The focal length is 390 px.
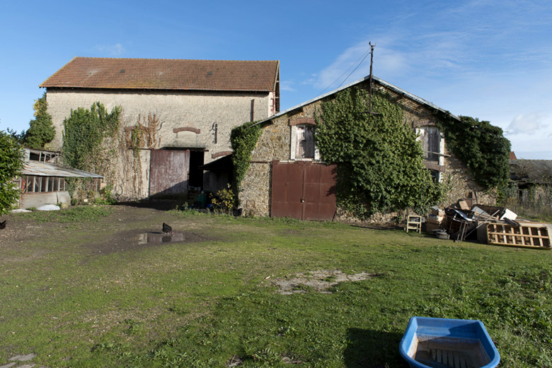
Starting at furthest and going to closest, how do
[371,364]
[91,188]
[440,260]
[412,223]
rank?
1. [91,188]
2. [412,223]
3. [440,260]
4. [371,364]

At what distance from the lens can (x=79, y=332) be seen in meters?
4.64

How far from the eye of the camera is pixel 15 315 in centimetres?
522

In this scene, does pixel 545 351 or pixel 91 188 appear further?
pixel 91 188

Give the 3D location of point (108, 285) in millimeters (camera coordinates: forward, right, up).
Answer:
(6656, -2865, -1744)

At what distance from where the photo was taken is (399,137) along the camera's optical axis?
16.6 m

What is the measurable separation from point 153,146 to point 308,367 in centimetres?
2233

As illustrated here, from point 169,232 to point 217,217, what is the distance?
4.83 m

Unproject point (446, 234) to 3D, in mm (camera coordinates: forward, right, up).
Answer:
(13492, 5905, -1768)

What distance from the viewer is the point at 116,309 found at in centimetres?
545

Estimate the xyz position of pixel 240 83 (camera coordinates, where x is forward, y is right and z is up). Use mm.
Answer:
(24500, -2252, 6331)

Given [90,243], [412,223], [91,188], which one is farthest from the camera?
[91,188]

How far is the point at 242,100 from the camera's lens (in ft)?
79.5

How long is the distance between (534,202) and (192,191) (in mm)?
18587

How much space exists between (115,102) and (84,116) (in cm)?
209

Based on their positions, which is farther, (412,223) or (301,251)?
(412,223)

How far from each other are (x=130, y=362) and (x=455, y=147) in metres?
15.9

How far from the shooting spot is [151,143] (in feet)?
79.4

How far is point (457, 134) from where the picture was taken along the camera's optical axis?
16438 millimetres

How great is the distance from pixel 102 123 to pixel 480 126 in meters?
21.0

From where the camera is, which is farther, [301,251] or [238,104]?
[238,104]

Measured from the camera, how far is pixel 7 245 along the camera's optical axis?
400 inches

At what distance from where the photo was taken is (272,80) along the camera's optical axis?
2480cm
